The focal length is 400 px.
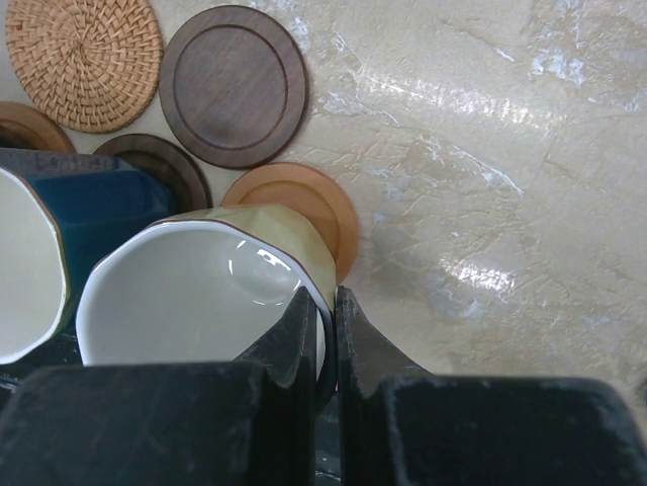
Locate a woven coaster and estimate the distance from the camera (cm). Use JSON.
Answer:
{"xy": [85, 63], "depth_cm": 23.7}

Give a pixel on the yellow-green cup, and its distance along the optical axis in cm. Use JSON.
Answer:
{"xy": [203, 294], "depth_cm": 17.3}

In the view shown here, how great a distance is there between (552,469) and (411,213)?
216 mm

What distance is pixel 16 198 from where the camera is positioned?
142mm

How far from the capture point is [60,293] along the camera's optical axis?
5.72 inches

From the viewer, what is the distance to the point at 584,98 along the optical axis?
0.214 meters

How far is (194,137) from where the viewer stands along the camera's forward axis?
0.239 meters

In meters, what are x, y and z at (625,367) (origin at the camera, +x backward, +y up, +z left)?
(-0.245, -0.073, -0.183)

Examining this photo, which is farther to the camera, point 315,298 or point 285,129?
point 285,129

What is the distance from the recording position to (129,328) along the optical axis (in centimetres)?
13.8

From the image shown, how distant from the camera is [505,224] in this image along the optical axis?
0.769 feet

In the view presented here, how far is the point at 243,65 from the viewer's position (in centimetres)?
22.6

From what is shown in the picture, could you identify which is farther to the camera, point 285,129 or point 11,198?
point 285,129

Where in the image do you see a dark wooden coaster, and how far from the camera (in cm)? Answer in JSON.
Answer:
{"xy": [233, 85], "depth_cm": 22.9}

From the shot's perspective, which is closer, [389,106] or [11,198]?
[11,198]

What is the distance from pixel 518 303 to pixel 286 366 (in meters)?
0.208

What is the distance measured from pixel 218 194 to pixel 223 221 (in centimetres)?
13.8

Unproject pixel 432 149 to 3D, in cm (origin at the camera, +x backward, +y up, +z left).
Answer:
(-23.0, 5.8, -5.8)

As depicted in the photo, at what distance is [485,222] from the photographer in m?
0.236

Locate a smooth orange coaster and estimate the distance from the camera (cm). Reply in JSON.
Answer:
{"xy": [308, 207], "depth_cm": 24.1}
